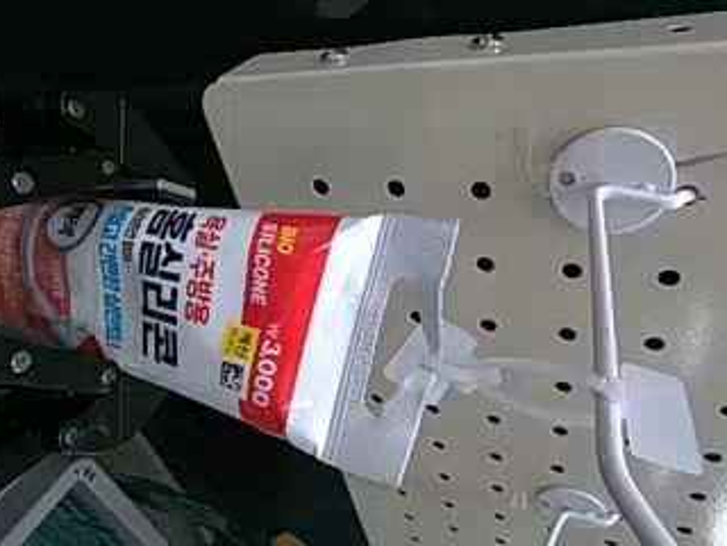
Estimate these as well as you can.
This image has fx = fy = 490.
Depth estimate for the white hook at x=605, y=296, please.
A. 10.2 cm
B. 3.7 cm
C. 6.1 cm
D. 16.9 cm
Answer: A. 10.2 cm
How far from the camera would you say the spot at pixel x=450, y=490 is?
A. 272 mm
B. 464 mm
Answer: A. 272 mm
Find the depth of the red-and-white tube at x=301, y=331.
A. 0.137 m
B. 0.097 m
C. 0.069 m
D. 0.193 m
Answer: B. 0.097 m
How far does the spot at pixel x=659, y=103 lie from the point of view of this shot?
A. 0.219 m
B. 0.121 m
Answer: B. 0.121 m
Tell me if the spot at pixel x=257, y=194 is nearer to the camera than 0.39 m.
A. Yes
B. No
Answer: A. Yes
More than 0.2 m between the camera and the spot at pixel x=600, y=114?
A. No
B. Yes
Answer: A. No
